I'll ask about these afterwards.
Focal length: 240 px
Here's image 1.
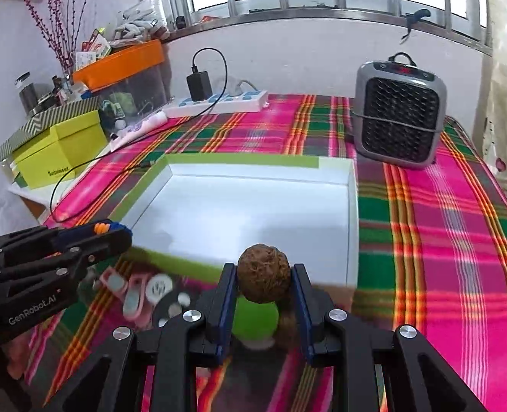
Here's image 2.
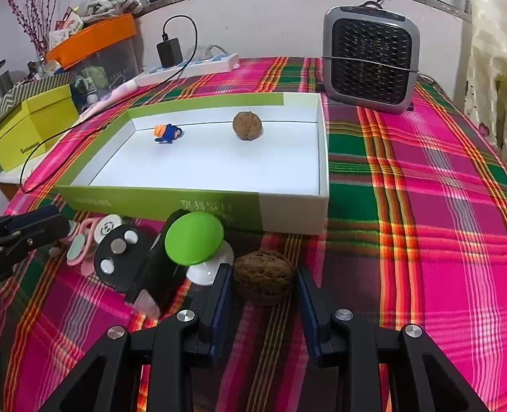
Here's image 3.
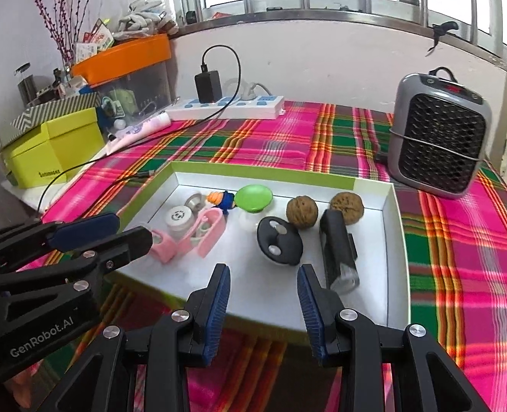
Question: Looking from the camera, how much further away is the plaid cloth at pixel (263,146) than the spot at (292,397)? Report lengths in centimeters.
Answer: approx. 22.4 cm

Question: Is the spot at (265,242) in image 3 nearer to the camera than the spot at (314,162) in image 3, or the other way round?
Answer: the spot at (265,242) in image 3

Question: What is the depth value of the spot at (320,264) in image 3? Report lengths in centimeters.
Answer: approx. 18.0 cm

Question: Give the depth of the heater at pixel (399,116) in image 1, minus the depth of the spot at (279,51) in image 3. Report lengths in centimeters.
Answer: -24.9 cm

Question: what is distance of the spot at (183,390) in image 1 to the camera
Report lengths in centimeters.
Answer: approx. 4.3 cm

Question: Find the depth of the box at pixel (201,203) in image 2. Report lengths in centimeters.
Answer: approx. 14.0 cm

